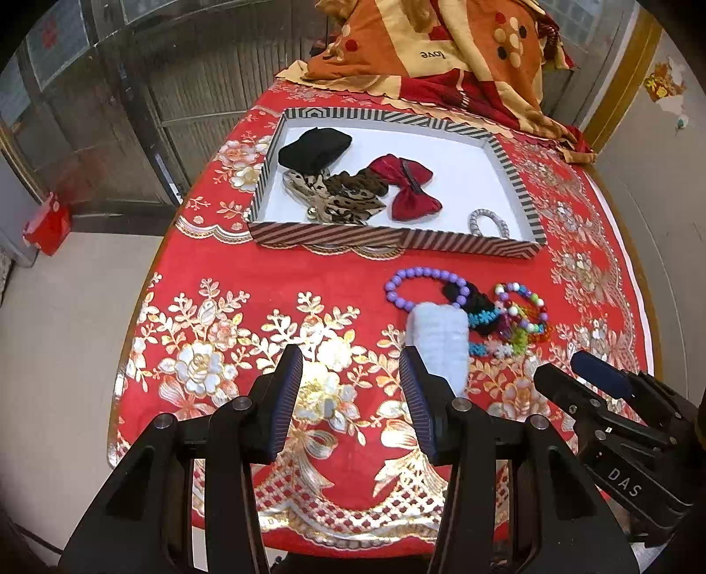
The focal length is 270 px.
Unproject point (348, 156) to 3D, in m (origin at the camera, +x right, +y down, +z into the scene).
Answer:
(-0.001, -0.176, 0.333)

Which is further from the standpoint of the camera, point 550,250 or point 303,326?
point 550,250

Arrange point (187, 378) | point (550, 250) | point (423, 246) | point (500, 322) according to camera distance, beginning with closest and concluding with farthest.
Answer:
point (187, 378) < point (500, 322) < point (423, 246) < point (550, 250)

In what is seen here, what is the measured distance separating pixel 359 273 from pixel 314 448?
0.536 feet

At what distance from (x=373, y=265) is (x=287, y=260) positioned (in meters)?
0.09

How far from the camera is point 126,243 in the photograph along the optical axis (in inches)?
46.49

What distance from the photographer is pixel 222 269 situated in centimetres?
25.3

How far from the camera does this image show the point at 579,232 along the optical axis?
32.4cm

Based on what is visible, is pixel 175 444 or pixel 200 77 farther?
pixel 200 77

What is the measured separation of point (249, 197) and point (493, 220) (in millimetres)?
302

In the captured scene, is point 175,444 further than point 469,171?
No

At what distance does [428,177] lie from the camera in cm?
31.7

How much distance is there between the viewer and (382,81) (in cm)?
41.5

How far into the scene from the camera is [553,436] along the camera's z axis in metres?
0.06

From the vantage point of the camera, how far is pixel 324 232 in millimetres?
248

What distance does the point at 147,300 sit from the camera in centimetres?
22.0

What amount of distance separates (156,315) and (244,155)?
0.788ft

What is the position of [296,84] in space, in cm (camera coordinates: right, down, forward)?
(-11.0, -42.7, 44.4)

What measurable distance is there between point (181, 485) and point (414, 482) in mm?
197

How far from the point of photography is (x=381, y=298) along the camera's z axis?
25.2 centimetres

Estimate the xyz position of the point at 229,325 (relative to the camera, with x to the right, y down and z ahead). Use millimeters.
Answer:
(-110, 33, 231)

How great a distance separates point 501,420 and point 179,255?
30.2 centimetres

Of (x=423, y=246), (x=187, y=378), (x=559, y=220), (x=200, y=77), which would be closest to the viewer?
(x=187, y=378)
